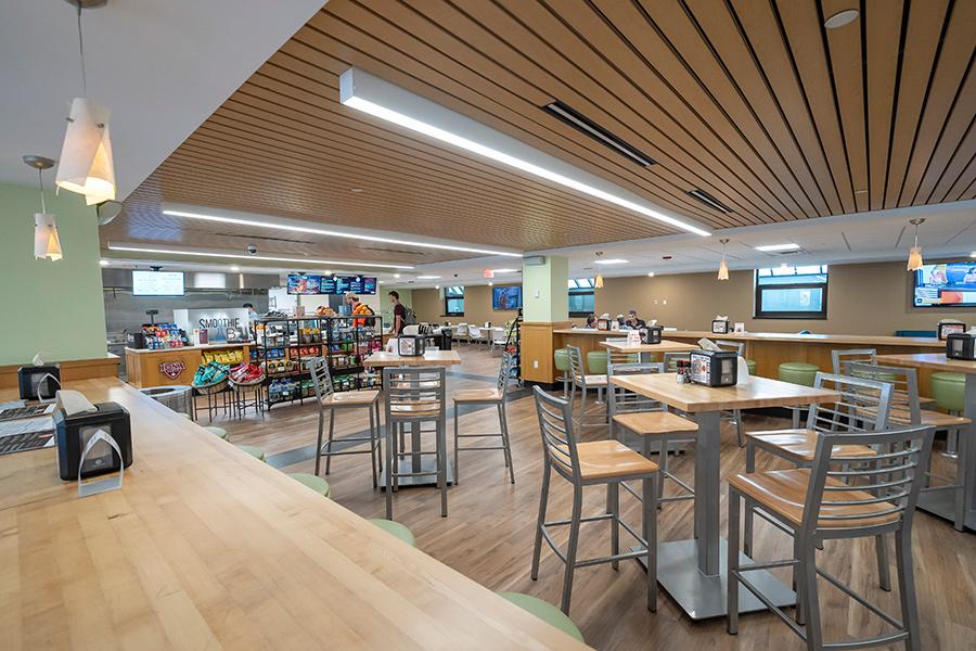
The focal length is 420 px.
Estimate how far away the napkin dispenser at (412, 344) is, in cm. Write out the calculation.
Opposite edges: (397, 345), (425, 345)
Real span: about 25.2 cm
Apparent span = 425 - 397 = 28 px
Depth = focal length * real span / apparent span = 420 * 25.2 / 28 = 378.0 cm
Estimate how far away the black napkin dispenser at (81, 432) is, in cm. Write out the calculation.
Opposite edges: (96, 403), (96, 476)
Real span: about 22.9 cm
Apparent span = 476 - 403 = 73 px
Depth = focal length * real span / apparent span = 420 * 22.9 / 73 = 131.8 cm
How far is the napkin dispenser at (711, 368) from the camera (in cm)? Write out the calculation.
Opposite edges: (689, 368), (738, 368)
Real span: about 27.3 cm
Apparent span = 738 - 689 = 49 px
Depth = focal length * real span / apparent span = 420 * 27.3 / 49 = 234.0 cm
